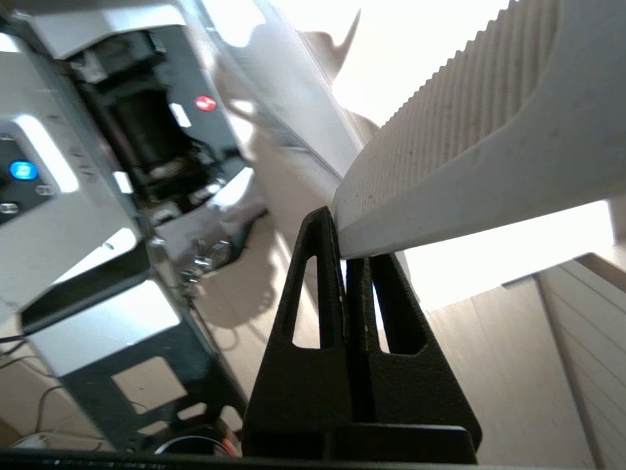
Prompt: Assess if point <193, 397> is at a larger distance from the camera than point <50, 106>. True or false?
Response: True.

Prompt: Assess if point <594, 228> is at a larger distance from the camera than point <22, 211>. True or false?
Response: False.

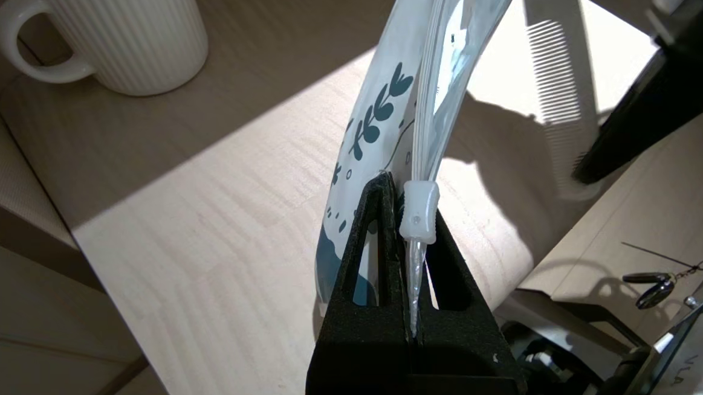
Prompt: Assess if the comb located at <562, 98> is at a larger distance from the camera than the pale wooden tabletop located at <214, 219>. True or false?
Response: True.

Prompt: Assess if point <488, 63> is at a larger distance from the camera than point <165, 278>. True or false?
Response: True.

